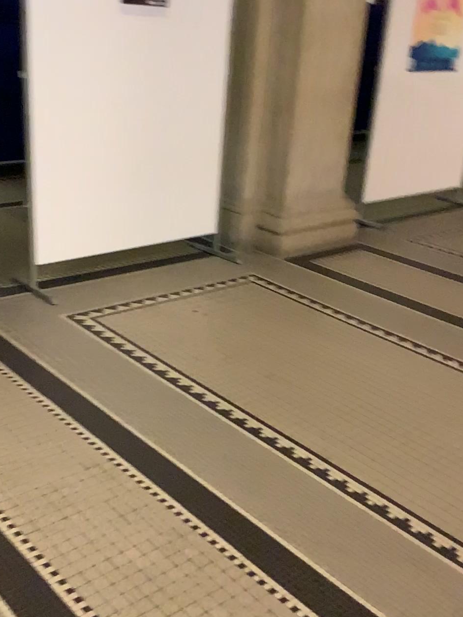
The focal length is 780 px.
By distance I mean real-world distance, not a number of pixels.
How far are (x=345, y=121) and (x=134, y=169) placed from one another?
1.42m

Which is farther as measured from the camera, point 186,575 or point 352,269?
point 352,269

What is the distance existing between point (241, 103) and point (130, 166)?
89 centimetres

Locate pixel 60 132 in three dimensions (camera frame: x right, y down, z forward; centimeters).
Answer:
(-84, -86, 382)

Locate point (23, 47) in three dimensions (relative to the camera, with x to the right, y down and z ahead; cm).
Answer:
(-94, -118, 351)

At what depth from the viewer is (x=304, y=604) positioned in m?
2.02

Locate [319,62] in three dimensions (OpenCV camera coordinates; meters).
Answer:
(0.51, -1.43, 4.58)

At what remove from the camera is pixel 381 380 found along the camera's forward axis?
10.7 feet

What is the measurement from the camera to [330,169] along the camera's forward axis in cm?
488

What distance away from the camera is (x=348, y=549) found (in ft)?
7.30

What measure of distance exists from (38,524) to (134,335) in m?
1.37

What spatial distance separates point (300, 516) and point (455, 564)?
45 centimetres

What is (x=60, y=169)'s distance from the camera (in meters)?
3.90

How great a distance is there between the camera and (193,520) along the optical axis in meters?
2.31

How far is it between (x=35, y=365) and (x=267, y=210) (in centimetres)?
212

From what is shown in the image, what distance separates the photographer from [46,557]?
2.09 meters

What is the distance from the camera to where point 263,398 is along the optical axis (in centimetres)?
305

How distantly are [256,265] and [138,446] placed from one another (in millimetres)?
2084

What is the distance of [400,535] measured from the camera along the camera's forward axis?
2310mm
